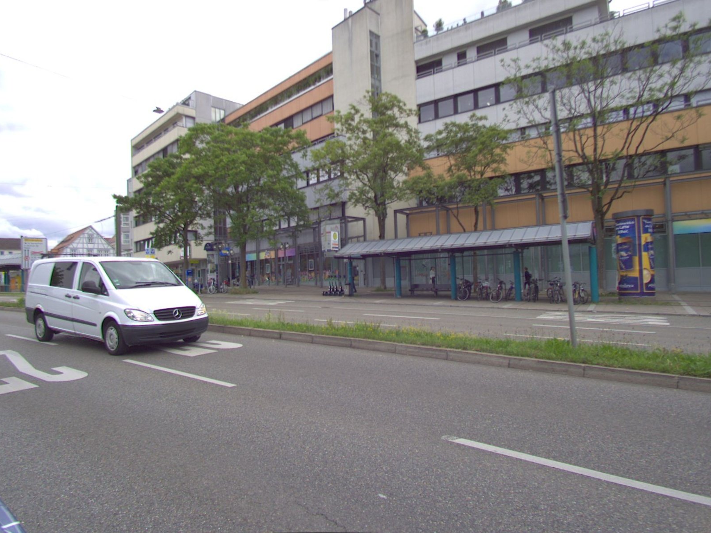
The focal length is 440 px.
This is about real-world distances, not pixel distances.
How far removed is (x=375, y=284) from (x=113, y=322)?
100ft

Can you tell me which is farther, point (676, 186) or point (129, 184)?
point (129, 184)

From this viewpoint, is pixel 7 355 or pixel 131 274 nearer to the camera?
pixel 7 355

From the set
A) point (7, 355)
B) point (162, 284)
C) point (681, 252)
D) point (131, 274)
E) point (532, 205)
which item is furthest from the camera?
point (532, 205)

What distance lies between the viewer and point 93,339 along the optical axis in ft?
27.2

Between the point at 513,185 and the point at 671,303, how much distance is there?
68.2 ft

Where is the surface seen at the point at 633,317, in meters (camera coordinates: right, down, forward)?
(10.04, 1.79, 16.82)

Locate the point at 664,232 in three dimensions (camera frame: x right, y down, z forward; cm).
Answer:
(1855, -198, 2807)

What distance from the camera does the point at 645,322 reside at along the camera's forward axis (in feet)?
50.4

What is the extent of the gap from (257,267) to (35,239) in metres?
21.4

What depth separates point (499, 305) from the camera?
21327 millimetres

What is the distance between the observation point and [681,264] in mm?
27622

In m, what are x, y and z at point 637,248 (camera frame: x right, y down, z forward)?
(12.69, -0.77, 20.95)

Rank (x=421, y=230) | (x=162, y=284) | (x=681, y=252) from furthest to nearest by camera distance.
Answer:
1. (x=421, y=230)
2. (x=681, y=252)
3. (x=162, y=284)

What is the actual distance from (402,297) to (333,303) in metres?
4.29

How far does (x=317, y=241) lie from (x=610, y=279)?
24113 millimetres

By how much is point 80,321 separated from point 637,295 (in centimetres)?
2199

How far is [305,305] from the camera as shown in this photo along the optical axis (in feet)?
79.2

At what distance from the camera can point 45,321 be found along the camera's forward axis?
9.50 m

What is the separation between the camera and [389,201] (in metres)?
32.4

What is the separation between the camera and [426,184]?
2624cm

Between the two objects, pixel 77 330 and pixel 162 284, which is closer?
pixel 77 330

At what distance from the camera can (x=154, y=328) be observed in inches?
347
